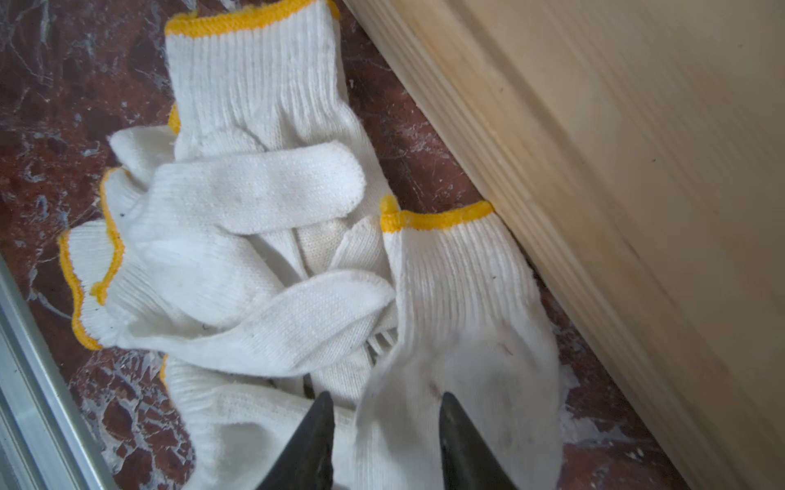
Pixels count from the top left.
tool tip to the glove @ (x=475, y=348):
4.6 cm.
